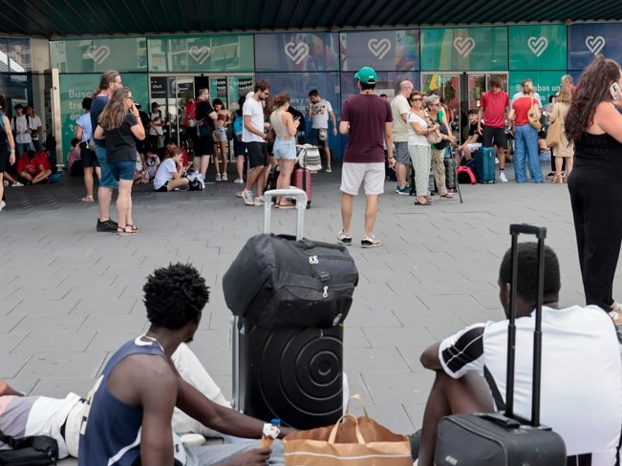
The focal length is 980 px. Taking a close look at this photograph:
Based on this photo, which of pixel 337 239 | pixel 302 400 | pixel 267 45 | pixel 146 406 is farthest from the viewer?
pixel 267 45

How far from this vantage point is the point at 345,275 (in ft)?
13.2

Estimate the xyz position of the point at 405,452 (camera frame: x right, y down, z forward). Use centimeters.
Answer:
(31, 72, 324)

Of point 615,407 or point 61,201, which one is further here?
point 61,201

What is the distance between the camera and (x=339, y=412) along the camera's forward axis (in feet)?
13.8

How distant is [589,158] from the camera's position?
19.7 feet

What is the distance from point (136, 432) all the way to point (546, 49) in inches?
911

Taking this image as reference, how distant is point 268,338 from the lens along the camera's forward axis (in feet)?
13.1

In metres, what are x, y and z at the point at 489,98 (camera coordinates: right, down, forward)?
(3.28, -2.47, 17.81)

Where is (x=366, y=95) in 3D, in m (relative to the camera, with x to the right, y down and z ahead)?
(0.57, -1.41, 10.03)

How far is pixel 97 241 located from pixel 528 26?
55.9 feet

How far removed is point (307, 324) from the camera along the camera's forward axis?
3986mm

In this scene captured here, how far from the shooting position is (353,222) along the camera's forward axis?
39.1 ft

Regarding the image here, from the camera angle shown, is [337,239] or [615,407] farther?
[337,239]

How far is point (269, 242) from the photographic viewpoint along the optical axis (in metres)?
3.92

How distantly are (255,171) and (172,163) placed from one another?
349 centimetres

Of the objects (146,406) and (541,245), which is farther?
(146,406)

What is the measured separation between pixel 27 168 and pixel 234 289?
1691 centimetres

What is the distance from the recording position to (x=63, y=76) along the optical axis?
24439mm

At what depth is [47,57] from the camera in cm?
2439

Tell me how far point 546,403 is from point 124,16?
64.1 feet

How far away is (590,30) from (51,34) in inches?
537

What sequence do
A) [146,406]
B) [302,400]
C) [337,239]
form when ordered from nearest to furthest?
[146,406]
[302,400]
[337,239]
